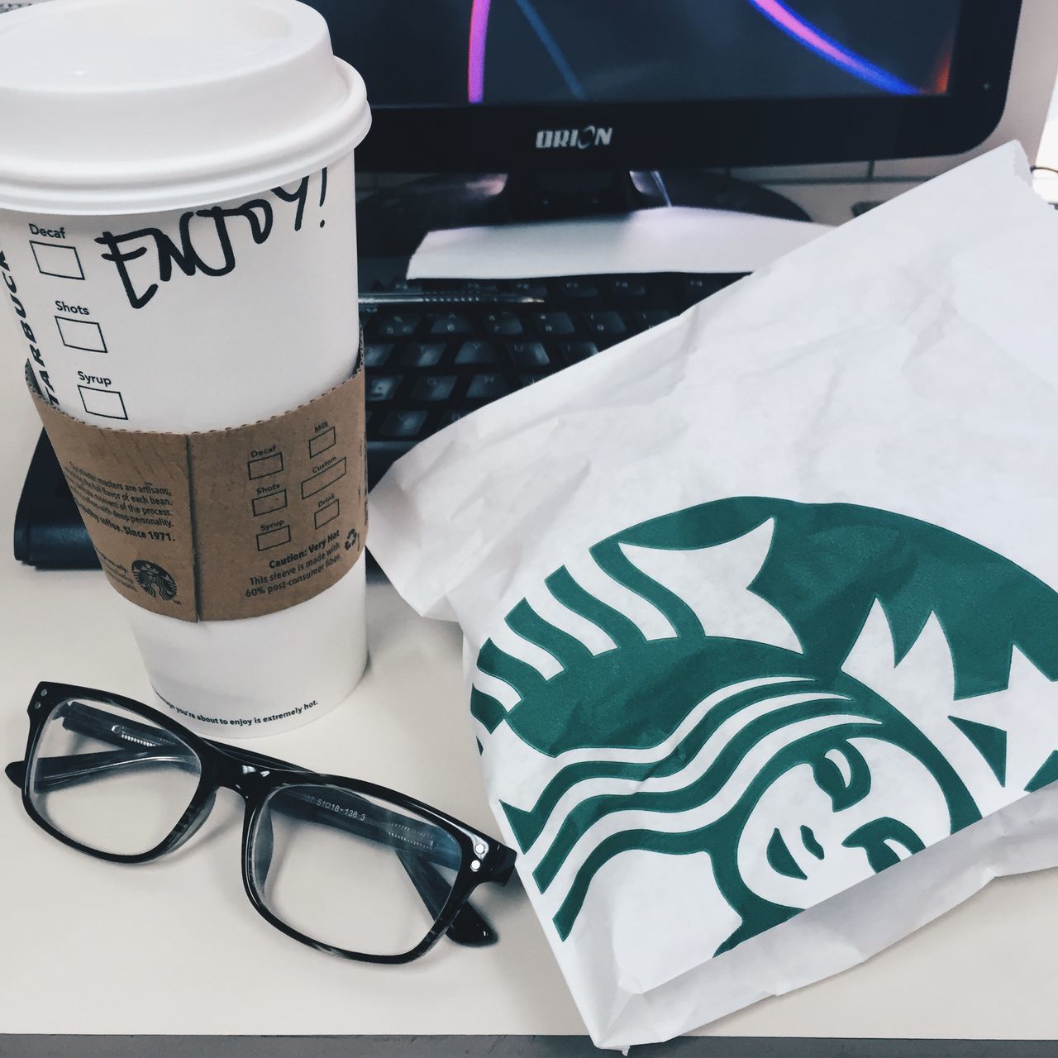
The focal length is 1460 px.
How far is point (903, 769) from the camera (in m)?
0.359
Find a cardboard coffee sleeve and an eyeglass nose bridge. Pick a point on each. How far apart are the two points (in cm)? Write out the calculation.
Cardboard coffee sleeve: at (223, 507), depth ≈ 36.8 cm
Eyeglass nose bridge: at (245, 769), depth ≈ 39.2 cm
Difference in the image plane ≈ 7.0 cm
Depth difference = 39.2 - 36.8 = 2.4 cm
Distance = sqrt(difference in the image plane^2 + depth difference^2) = sqrt(7.0^2 + 2.4^2) = 7.4 cm
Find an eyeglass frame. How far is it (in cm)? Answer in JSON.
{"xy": [254, 796], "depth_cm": 38.6}
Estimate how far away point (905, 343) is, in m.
0.412
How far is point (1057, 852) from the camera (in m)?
0.369
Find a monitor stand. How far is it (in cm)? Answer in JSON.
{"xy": [544, 201], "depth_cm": 57.4}
